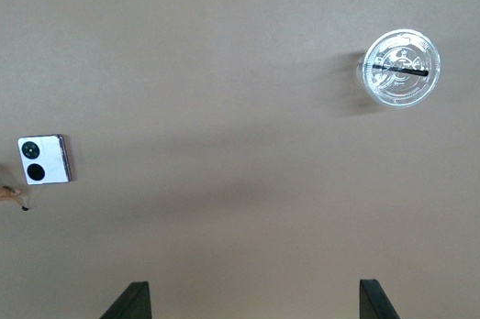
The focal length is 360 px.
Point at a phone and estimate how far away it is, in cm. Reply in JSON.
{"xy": [44, 159], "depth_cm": 61.6}
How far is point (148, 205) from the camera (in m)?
0.651
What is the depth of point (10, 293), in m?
0.702
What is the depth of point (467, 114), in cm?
59.7
